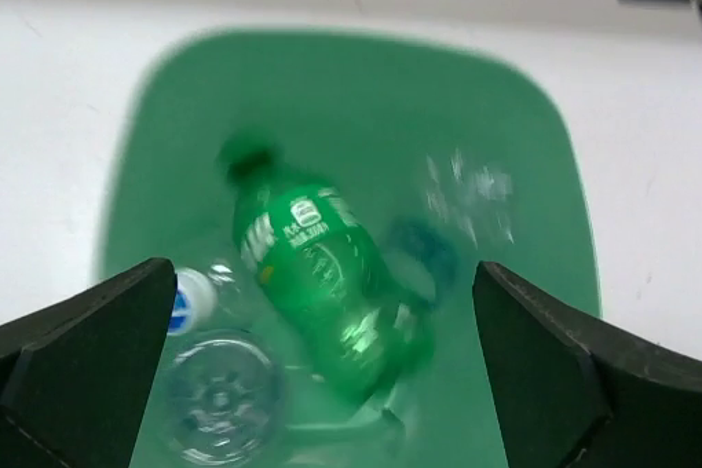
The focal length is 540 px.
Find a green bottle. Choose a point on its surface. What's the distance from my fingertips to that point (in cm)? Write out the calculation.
Where the fingertips would meet: pixel (321, 272), depth: about 14.9 cm
Green bottle: pixel (318, 267), depth: about 25.4 cm
Ahead = object depth - fingertip depth = 25.4 - 14.9 = 10.5 cm
Right of the fingertips: about -0.5 cm
Down from the fingertips: about 0.9 cm
Straight-line distance = sqrt(ahead^2 + right^2 + down^2) = sqrt(10.5^2 + (-0.5)^2 + 0.9^2) = 10.6 cm
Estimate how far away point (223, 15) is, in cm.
54.7
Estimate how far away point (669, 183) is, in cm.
58.2
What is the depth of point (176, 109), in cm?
24.3
